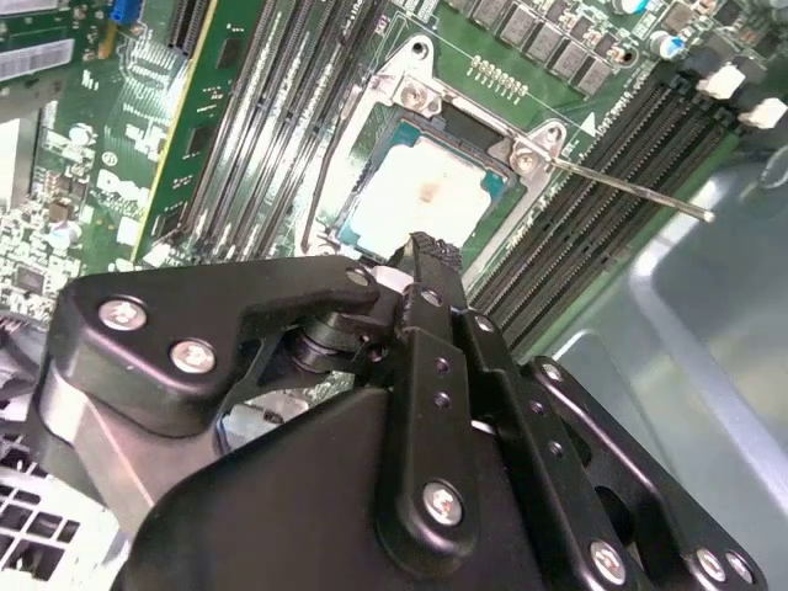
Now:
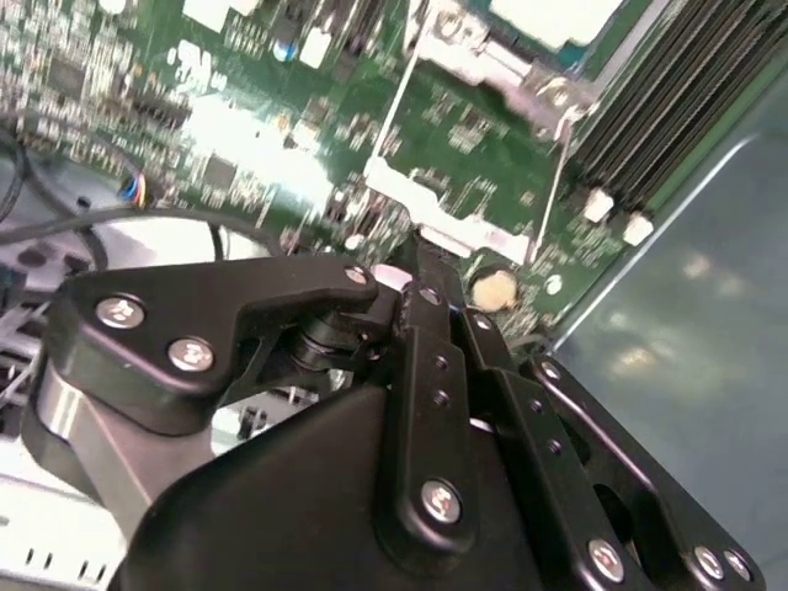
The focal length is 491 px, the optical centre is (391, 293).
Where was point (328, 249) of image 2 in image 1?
hidden
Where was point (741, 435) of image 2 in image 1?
hidden
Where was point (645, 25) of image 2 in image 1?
[490, 249]
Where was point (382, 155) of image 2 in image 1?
hidden
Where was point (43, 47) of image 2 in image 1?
[11, 260]
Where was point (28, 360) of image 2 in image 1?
[8, 489]
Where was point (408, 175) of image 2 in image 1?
hidden
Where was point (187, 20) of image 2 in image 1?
[120, 244]
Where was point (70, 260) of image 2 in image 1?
hidden
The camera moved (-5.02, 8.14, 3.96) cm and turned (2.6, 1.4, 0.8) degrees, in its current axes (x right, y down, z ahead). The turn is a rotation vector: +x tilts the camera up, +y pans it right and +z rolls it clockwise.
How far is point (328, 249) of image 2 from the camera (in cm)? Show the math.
In image 1: hidden, so can't triangulate
Estimated depth: about 20.7 cm
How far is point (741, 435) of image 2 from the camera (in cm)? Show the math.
In image 1: hidden, so can't triangulate
Estimated depth: about 21.3 cm
